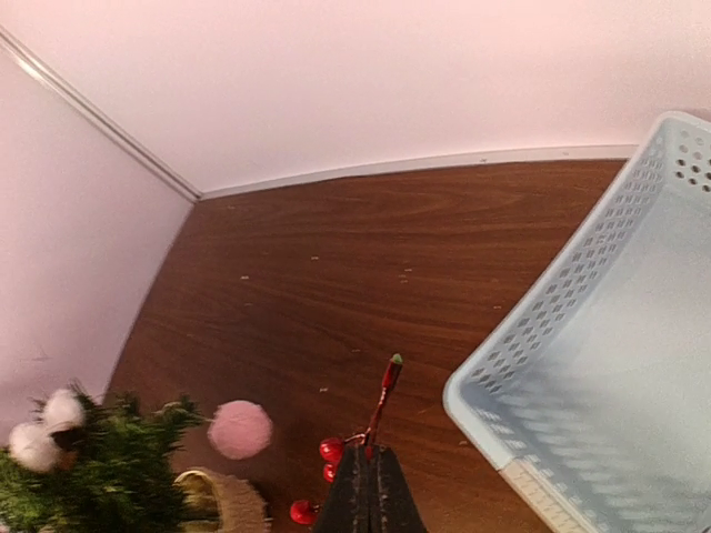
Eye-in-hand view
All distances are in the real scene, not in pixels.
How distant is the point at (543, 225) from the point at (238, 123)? Just about 482mm.
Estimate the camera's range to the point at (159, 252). 827mm or so.
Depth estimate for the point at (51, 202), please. I'd say 614mm.
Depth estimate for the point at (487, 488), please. It's about 247mm away.
